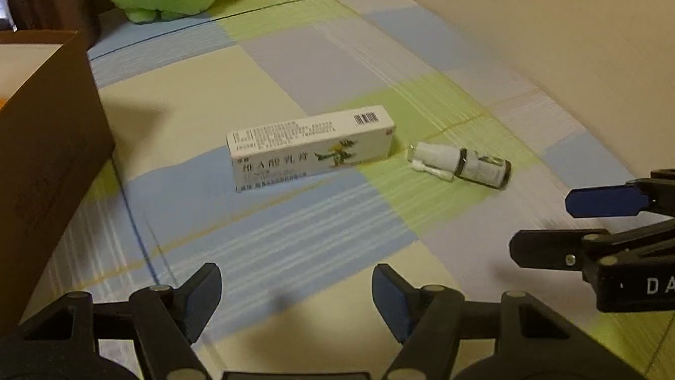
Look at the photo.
Query: Answer farther or closer: relative to the camera, which way must the small bottle move to reach the brown box located at (4, 181)?
Result: closer
Query: Does sliding the white carton located at (312, 149) across to the brown box located at (4, 181) bring it closer to the camera or take it farther from the camera?
Result: closer
Query: To put the small bottle where the white carton located at (312, 149) is, should it go right or left in the photo?
Result: left
Query: Fingers open to 0.02 m. Is the white carton located at (312, 149) too wide for them? Answer yes or no.
Result: yes
Query: Someone wants to drag the brown box located at (4, 181) to the small bottle. Do they drag it right or left in the picture?
Result: right
